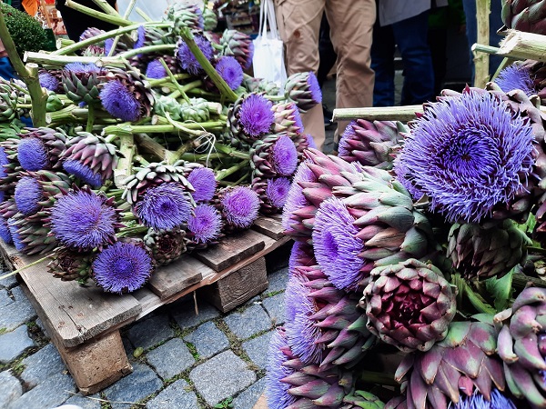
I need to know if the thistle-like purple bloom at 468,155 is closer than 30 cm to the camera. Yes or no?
No
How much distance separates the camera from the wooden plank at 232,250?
127.5 cm
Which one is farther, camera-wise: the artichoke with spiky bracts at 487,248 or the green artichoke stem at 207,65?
The green artichoke stem
